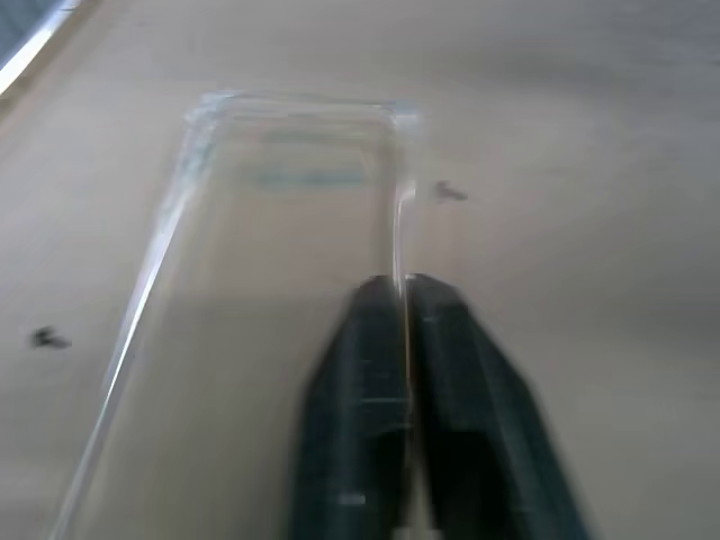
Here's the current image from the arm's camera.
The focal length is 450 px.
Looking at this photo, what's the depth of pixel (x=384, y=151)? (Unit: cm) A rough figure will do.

13 centimetres.

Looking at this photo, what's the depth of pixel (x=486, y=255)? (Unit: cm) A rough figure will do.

11 centimetres.

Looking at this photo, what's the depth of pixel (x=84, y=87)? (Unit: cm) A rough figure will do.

14 centimetres.

